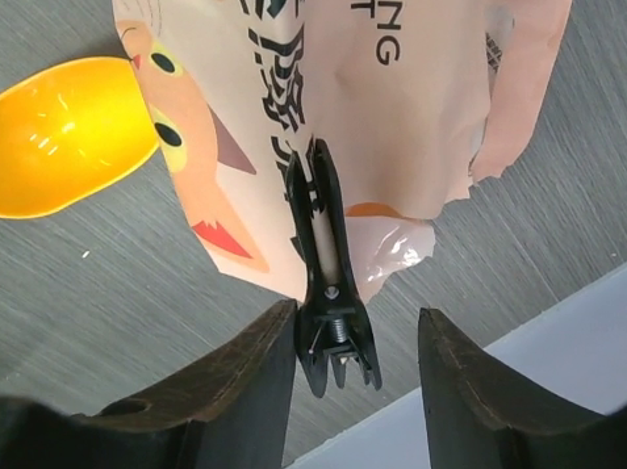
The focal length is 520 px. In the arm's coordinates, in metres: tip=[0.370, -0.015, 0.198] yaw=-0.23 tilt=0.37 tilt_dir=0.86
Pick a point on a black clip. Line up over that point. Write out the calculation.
Black clip: at (333, 331)
Where the gripper would land: (355, 308)
Gap right in the picture ≈ -0.006 m
Gap up in the picture ≈ -0.008 m
Picture right, in the arm's axes = (cos(yaw), sin(yaw)) = (cos(-0.23), sin(-0.23)) = (0.974, -0.228)
Picture up, in the arm's axes = (-sin(yaw), cos(yaw)) = (0.228, 0.974)
Move = gap right × picture right + gap up × picture up = -0.006 × (0.974, -0.228) + (-0.008) × (0.228, 0.974) = (-0.008, -0.006) m
Goal = tip + move = (0.370, -0.015) + (-0.008, -0.006) = (0.362, -0.021) m
Length of the move = √((-0.008)² + (-0.006)²) = 0.010 m
Lined up before the move (within 0.02 m)? 0.010 < 0.02, so yes
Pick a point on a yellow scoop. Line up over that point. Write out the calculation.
Yellow scoop: at (70, 130)
Where the gripper would land: (355, 308)
Gap right in the picture ≈ -0.126 m
Gap up in the picture ≈ 0.006 m
Picture right, in the arm's axes = (cos(yaw), sin(yaw)) = (cos(-0.23), sin(-0.23)) = (0.974, -0.228)
Picture up, in the arm's axes = (-sin(yaw), cos(yaw)) = (0.228, 0.974)
Move = gap right × picture right + gap up × picture up = -0.126 × (0.974, -0.228) + 0.006 × (0.228, 0.974) = (-0.121, 0.035) m
Goal = tip + move = (0.370, -0.015) + (-0.121, 0.035) = (0.249, 0.020) m
Length of the move = √((-0.121)² + 0.035²) = 0.126 m
Lined up before the move (within 0.02 m)? 0.126 ≥ 0.02, so no
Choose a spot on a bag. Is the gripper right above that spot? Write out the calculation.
Bag: at (400, 49)
Where the gripper would land: (355, 308)
Gap right in the picture ≈ 0.016 m
Gap up in the picture ≈ 0.067 m
Picture right, in the arm's axes = (cos(yaw), sin(yaw)) = (cos(-0.23), sin(-0.23)) = (0.974, -0.228)
Picture up, in the arm's axes = (-sin(yaw), cos(yaw)) = (0.228, 0.974)
Move = gap right × picture right + gap up × picture up = 0.016 × (0.974, -0.228) + 0.067 × (0.228, 0.974) = (0.031, 0.062) m
Goal = tip + move = (0.370, -0.015) + (0.031, 0.062) = (0.401, 0.047) m
Length of the move = √(0.031² + 0.062²) = 0.069 m
Lined up (within 0.02 m)? 0.069 ≥ 0.02, so no
